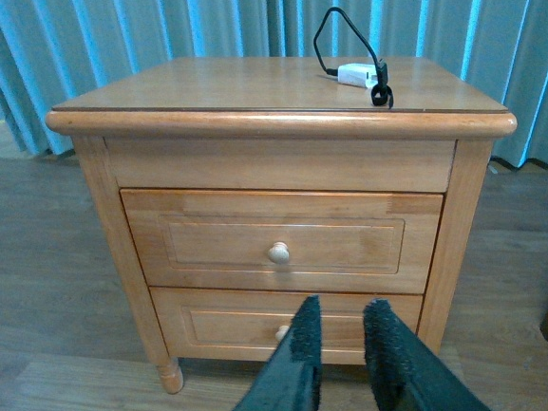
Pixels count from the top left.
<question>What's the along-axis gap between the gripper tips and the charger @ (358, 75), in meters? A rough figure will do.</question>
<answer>0.42 meters</answer>
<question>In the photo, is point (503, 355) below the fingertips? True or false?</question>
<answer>True</answer>
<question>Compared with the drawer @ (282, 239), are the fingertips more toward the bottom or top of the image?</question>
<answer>Bottom</answer>
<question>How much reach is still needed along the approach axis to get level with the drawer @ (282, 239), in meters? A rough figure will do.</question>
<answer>0.31 meters</answer>
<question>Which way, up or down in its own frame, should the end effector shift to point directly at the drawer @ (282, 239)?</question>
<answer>Down</answer>
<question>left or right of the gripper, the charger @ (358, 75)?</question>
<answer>Right</answer>
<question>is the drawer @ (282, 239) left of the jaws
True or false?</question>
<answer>True</answer>
